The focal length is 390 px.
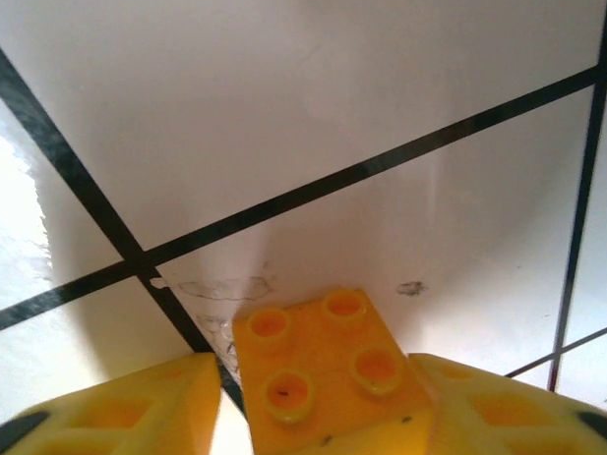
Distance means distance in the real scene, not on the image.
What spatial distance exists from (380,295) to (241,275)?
3.5 centimetres

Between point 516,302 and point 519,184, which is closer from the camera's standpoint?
point 519,184

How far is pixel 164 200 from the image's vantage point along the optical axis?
68 mm

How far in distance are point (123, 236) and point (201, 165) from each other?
1.9 centimetres

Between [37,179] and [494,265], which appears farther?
[494,265]

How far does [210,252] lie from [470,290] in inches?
2.75

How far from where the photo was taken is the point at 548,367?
13.9 cm

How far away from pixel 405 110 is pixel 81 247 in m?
0.063

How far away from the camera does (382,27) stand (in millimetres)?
63

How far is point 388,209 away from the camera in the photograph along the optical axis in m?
0.082

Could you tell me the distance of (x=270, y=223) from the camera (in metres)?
0.076

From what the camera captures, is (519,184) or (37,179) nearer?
(37,179)

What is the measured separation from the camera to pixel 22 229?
0.209 feet

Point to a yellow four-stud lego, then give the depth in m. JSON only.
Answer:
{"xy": [322, 369], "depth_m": 0.075}

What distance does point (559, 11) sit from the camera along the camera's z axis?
69 millimetres

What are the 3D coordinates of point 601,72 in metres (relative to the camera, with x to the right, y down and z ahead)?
(0.061, -0.032, 0.079)

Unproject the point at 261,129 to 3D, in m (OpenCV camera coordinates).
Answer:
(-0.007, -0.017, 0.066)

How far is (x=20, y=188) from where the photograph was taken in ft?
0.198
